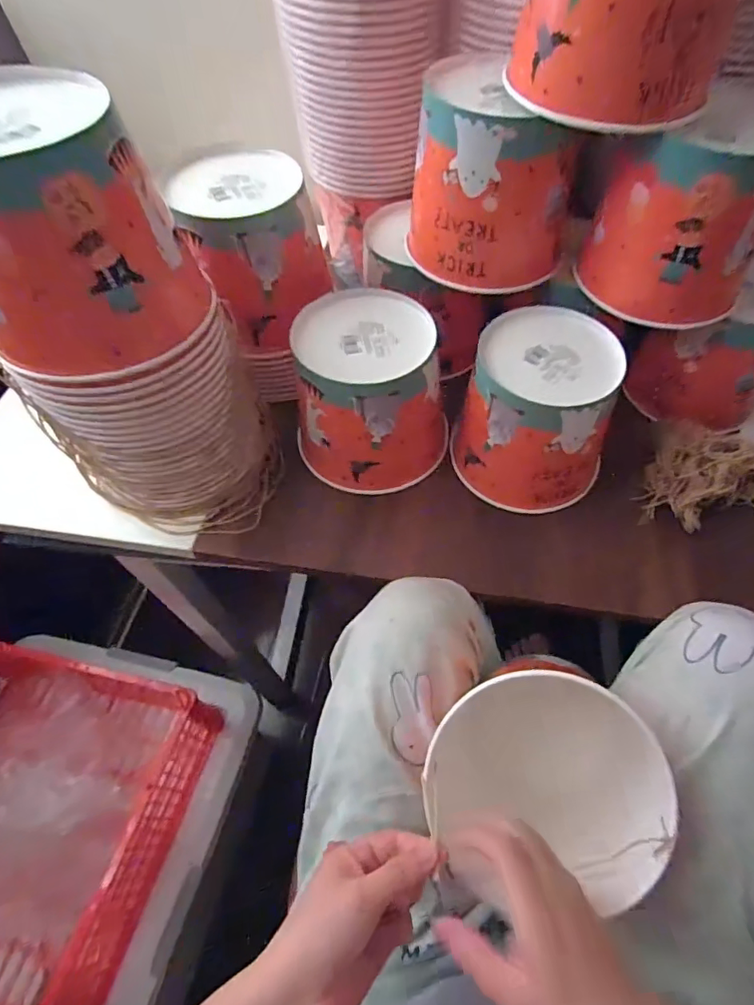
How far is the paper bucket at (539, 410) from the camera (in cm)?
50.4
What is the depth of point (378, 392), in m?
0.441
